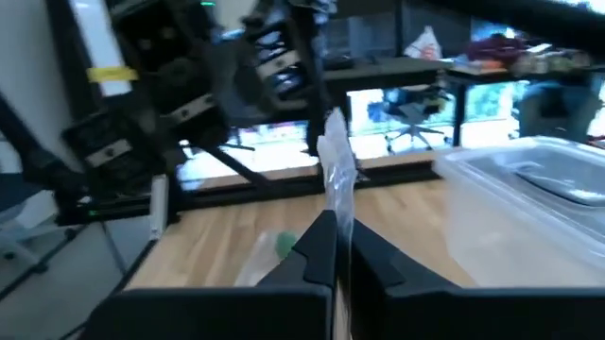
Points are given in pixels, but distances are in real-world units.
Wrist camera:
> If I drew a straight line from pixel 479,110 to pixel 39,18, how long would it be?
376.6 cm.
> If I drew a straight line from pixel 506,172 to pixel 184,206, how long would it be?
61.8 cm.
> If I drew a straight line from pixel 349,247 to pixel 569,280, how long would it be?
28.7 cm.
> Quick sanity check: pixel 569,280 more than 50 cm out from the camera? Write 1 for yes and 0 for no.
0
> Is pixel 479,110 nearer to the camera than pixel 60,192, or the other way round?
Pixel 60,192.
> Which is closer to the camera if you compare pixel 349,247 and pixel 506,172?
Pixel 349,247.
> depth from camera for pixel 39,18
231.1 cm.
